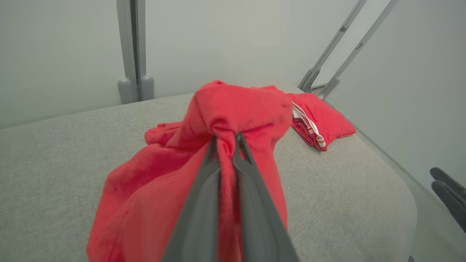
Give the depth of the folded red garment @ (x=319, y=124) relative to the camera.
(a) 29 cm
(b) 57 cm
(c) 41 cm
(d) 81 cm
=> c
